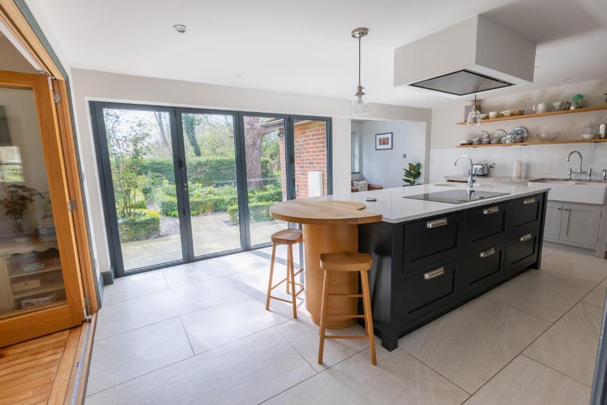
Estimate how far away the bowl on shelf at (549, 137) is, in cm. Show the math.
Opposite edges: (536, 135), (558, 135)
Physical span ≈ 33.8 cm
Apparent span = 558 - 536 = 22 px
Focal length ≈ 280 px
Distance from the camera = focal length · physical span / apparent span = 280 · 33.8 / 22 = 430.2 cm
